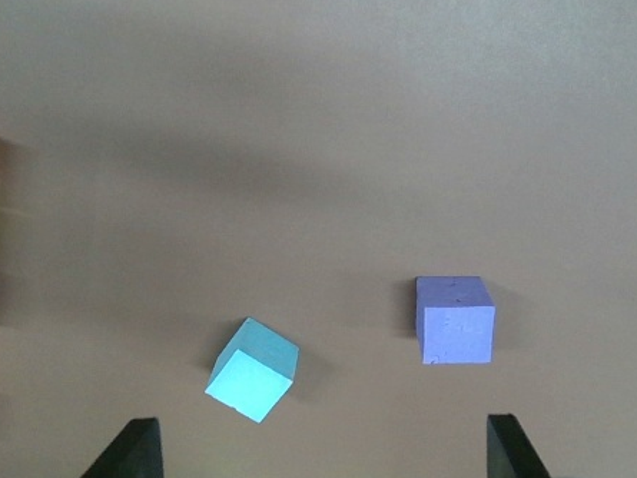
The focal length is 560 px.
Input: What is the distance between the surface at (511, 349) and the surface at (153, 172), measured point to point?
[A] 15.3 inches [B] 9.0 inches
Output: A
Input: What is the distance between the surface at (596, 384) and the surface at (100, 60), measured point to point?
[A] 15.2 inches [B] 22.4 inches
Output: B
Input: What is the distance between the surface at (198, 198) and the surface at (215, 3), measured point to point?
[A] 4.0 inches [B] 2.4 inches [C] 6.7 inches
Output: C
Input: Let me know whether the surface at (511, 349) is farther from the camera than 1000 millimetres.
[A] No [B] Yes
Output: A
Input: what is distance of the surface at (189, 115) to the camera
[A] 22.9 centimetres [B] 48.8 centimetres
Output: B
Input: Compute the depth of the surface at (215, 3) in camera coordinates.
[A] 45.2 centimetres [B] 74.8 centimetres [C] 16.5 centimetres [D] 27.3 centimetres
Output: A
